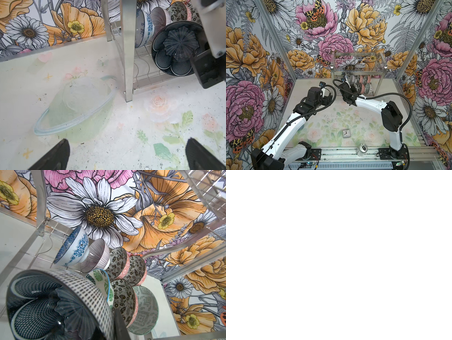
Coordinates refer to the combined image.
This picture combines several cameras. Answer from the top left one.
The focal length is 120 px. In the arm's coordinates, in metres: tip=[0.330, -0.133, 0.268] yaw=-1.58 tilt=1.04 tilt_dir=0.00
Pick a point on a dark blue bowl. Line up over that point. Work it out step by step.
Dark blue bowl: at (175, 48)
Going straight down, the gripper lands at: (129, 158)
Gap right in the picture ≈ 0.108 m
Gap up in the picture ≈ 0.192 m
Picture right, in the arm's axes = (cos(yaw), sin(yaw)) = (cos(-1.58), sin(-1.58)) = (-0.009, -1.000)
Picture up, in the arm's axes = (-sin(yaw), cos(yaw)) = (1.000, -0.009)
Move = gap right * picture right + gap up * picture up = 0.108 * (-0.009, -1.000) + 0.192 * (1.000, -0.009) = (0.191, -0.110) m
New position = tip + move = (0.330, -0.133) + (0.191, -0.110) = (0.521, -0.243) m
Length of the move = sqrt(0.191^2 + (-0.110)^2) = 0.220 m
Lined up before moving (within 0.02 m)? 0.220 >= 0.02, so no
